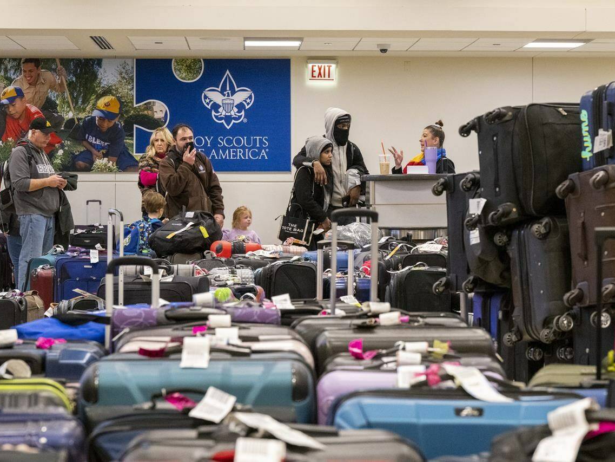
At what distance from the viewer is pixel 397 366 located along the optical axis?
2031 mm

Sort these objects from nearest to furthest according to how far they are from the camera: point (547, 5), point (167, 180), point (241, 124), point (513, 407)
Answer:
point (513, 407)
point (167, 180)
point (547, 5)
point (241, 124)

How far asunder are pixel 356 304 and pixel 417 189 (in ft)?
16.4

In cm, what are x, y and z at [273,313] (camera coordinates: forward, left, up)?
(280, 11, -28)

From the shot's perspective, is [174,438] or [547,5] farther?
[547,5]

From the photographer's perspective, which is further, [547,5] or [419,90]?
[419,90]

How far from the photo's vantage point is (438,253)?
230 inches

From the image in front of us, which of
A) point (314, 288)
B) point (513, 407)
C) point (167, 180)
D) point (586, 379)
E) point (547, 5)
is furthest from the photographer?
point (547, 5)

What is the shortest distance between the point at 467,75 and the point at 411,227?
207 inches

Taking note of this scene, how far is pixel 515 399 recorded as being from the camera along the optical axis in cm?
174

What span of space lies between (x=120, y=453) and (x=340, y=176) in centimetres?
874

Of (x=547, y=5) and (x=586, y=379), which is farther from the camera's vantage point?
(x=547, y=5)

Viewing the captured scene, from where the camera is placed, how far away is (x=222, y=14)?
10491mm

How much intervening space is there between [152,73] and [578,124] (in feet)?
32.0

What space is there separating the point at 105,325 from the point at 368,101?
404 inches

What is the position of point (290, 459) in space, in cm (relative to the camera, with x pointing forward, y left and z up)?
(137, 3, -38)

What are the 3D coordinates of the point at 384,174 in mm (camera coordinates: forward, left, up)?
(8321, -777, 571)

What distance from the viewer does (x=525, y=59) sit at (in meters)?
12.7

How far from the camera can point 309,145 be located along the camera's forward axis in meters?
8.98

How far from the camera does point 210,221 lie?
22.0 feet

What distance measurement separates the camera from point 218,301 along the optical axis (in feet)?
11.9

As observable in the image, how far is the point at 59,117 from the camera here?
1224 cm

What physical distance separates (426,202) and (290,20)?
3.64 meters
